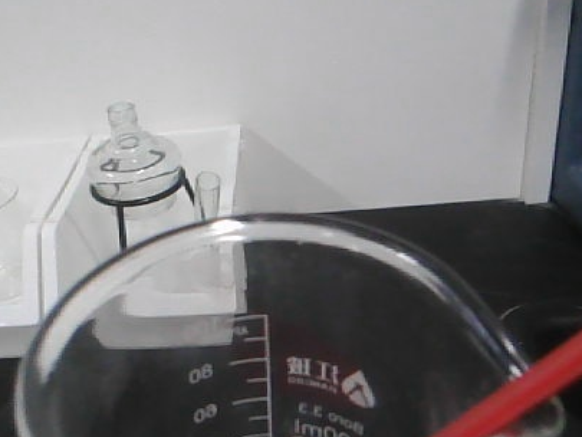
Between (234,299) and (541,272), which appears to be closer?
(234,299)

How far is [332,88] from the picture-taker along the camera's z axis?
28.41 inches

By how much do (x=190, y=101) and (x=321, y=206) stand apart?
7.23 inches

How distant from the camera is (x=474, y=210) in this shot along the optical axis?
0.767 metres

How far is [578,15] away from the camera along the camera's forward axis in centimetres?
66.9

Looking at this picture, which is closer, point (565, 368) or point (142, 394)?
point (565, 368)

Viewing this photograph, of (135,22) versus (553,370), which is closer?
(553,370)

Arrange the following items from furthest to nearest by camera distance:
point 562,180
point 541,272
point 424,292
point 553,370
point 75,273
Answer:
1. point 562,180
2. point 541,272
3. point 75,273
4. point 424,292
5. point 553,370

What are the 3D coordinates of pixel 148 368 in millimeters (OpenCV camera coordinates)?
(-23, 25, 116)

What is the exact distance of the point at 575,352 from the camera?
8.2 cm

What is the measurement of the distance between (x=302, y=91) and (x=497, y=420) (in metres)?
0.659

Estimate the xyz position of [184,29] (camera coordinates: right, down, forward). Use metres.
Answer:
(-0.102, -0.182, 0.688)

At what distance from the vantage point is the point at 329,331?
0.118 m

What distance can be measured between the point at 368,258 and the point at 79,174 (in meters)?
0.595

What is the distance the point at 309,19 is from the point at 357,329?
1.995 ft

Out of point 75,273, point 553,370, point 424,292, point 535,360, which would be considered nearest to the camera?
point 553,370

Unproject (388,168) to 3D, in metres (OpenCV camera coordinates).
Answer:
(0.105, -0.053, 0.767)

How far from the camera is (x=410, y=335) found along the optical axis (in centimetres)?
11.0

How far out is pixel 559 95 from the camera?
28.14 inches

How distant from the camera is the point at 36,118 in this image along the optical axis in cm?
73.0

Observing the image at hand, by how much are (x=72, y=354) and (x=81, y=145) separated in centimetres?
66.6

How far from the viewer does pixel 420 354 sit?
11.0 centimetres
